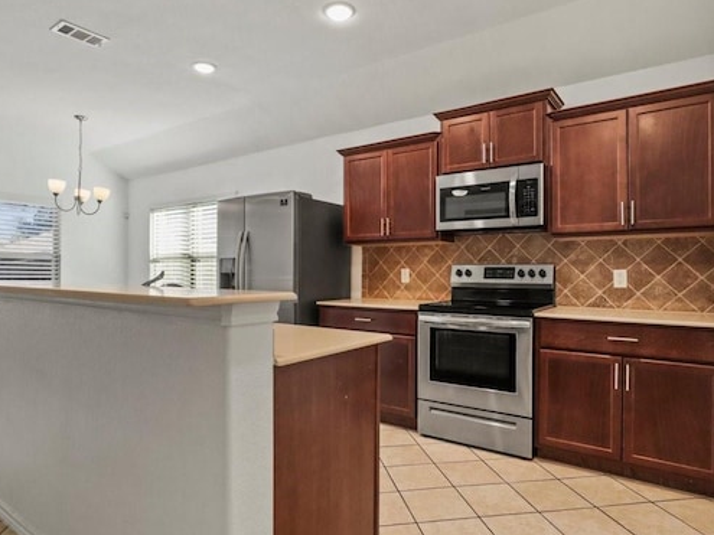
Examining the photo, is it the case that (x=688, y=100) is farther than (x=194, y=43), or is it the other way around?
(x=194, y=43)

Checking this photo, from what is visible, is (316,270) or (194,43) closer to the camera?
(194,43)

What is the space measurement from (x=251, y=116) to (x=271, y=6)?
1.83 metres

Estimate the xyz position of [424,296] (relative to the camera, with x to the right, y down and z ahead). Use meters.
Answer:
(0.56, 0.24, 4.03)

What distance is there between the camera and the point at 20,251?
18.3 ft

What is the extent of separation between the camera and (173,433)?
1.37 meters

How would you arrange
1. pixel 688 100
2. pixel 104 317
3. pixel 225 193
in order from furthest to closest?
pixel 225 193, pixel 688 100, pixel 104 317

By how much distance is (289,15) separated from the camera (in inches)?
117

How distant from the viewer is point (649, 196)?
2806 millimetres

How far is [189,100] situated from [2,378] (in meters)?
3.06

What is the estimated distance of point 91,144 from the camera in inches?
229

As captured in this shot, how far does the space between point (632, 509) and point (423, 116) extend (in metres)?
3.06

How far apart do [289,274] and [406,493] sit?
1.88m

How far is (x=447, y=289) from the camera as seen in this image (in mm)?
3904

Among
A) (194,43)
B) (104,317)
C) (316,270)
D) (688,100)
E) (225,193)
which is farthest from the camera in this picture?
(225,193)

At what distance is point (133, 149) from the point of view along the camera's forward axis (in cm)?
579

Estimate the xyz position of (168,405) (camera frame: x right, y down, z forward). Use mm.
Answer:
(-546, 400, 1386)

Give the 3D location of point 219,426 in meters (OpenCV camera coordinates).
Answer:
(-0.35, 0.41, 1.24)

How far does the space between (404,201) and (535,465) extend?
2013 millimetres

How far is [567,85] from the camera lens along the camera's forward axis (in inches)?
134

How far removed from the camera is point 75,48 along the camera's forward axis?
135 inches

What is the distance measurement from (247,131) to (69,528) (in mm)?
3882

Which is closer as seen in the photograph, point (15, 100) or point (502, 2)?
point (502, 2)
